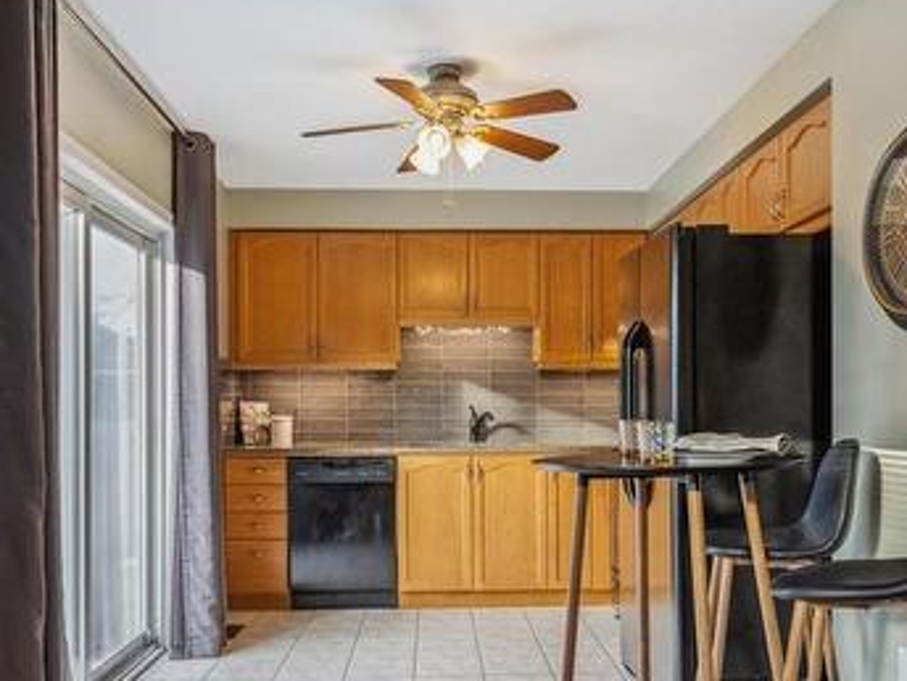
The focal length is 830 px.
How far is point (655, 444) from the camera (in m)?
2.12
